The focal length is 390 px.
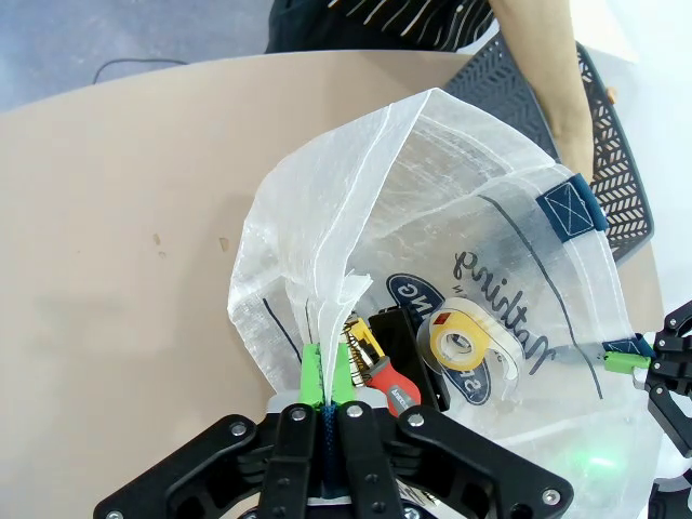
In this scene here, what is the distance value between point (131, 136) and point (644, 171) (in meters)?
1.503

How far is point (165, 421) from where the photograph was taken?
0.293m

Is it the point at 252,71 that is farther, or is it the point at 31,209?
the point at 252,71

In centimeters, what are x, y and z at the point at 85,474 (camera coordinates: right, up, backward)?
(-23.2, -16.9, -25.2)

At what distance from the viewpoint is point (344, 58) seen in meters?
0.414

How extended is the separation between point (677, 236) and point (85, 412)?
5.251 feet

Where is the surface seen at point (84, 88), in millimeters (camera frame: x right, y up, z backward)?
(-265, 188, -288)

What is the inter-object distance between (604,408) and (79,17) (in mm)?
1943

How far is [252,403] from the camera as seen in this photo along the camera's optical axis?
32.6cm

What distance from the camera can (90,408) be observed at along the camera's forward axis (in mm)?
266

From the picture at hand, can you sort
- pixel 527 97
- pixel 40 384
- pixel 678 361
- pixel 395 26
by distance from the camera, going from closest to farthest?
1. pixel 678 361
2. pixel 40 384
3. pixel 527 97
4. pixel 395 26

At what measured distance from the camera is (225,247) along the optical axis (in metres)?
0.336

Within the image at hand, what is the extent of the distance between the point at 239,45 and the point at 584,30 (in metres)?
1.236

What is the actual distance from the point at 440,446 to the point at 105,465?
313 millimetres

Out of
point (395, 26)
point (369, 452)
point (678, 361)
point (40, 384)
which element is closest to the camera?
point (369, 452)

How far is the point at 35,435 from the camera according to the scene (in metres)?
0.237

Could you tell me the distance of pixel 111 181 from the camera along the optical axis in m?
0.297

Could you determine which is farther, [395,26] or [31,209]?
[395,26]

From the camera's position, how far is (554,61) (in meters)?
0.288

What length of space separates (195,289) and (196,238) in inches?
1.78

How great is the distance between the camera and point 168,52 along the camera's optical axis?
120.3 centimetres

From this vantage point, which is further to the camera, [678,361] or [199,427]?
[199,427]

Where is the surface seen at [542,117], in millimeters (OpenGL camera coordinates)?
(177, 152, -317)
